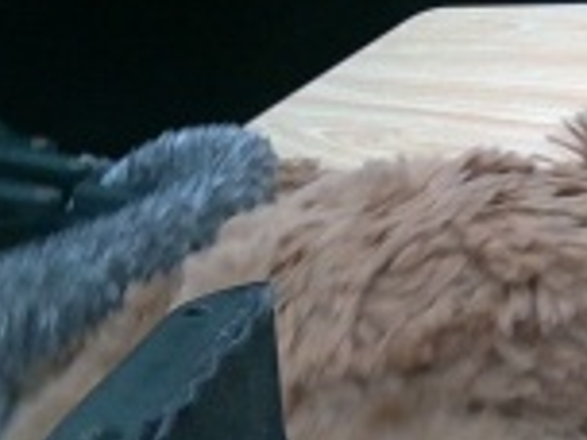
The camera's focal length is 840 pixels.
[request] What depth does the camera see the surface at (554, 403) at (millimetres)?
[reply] 141 millimetres.
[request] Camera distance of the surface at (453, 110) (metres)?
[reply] 0.551 metres.
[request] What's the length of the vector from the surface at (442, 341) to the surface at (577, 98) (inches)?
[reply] 15.2 inches.
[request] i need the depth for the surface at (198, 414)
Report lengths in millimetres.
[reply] 76 millimetres.
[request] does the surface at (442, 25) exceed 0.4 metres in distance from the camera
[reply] Yes.
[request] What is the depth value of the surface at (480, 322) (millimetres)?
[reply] 144 millimetres.
